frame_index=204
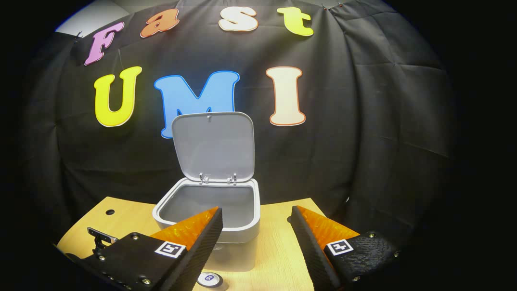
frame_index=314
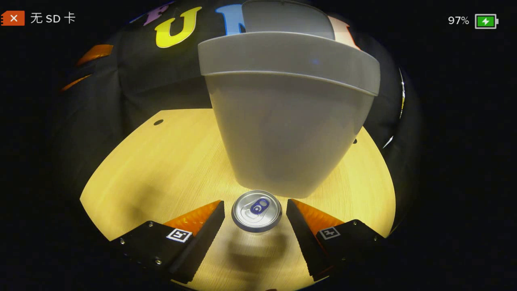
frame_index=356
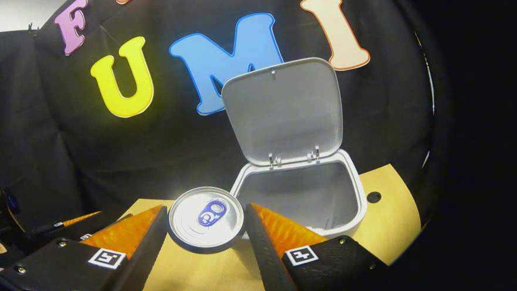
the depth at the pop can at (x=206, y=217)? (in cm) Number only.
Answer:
13.3
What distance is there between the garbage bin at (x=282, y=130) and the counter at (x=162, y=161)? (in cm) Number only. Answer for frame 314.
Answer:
35.5
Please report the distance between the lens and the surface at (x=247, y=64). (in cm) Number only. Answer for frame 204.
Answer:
54.9
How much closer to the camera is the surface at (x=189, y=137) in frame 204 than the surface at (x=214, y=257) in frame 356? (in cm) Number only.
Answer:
8.1
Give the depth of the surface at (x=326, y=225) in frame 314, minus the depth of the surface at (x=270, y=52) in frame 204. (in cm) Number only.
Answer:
-47.4
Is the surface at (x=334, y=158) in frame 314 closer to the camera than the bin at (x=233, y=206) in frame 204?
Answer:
Yes.
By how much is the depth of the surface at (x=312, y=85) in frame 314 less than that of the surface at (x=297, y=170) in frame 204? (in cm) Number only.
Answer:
62.5
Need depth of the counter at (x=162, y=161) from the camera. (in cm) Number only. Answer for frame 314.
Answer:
30.3
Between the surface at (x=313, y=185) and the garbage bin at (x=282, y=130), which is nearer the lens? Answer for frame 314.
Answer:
garbage bin at (x=282, y=130)
